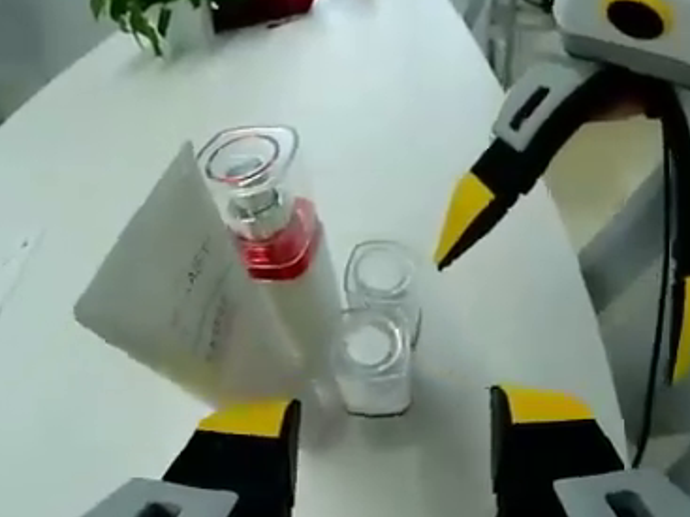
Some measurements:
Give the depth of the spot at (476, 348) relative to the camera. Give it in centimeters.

The spot at (476, 348) sits about 25.4 cm away.

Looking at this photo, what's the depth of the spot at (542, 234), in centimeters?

It's about 30.7 cm away.

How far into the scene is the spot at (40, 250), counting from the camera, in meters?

Estimated at 0.379 m.

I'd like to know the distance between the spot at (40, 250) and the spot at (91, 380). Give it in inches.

I'd say 8.7 in.

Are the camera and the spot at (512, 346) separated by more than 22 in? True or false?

False

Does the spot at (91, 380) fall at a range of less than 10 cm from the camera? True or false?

False

